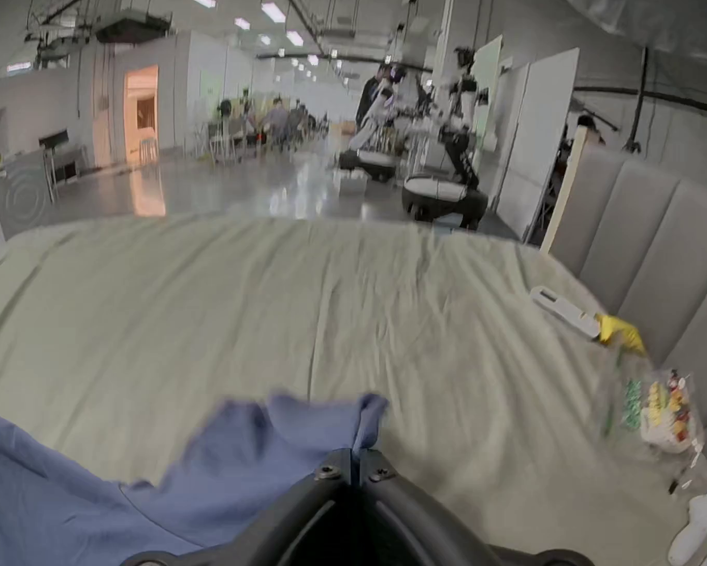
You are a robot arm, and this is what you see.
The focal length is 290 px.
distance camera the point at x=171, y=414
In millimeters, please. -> 226
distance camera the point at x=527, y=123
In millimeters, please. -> 2251
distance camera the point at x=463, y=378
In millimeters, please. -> 308
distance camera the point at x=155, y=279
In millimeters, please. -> 420
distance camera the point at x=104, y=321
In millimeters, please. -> 320
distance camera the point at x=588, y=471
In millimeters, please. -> 195
